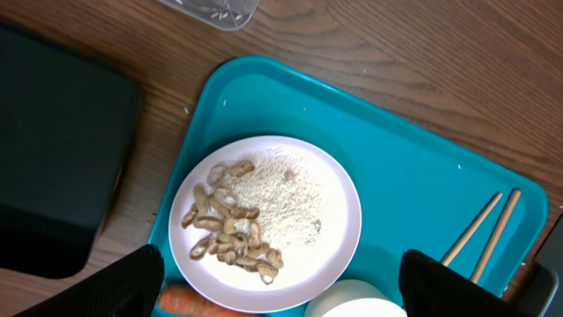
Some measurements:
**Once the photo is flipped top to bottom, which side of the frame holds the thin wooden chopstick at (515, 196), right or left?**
Right.

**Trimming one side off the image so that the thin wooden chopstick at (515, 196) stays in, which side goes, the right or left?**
Left.

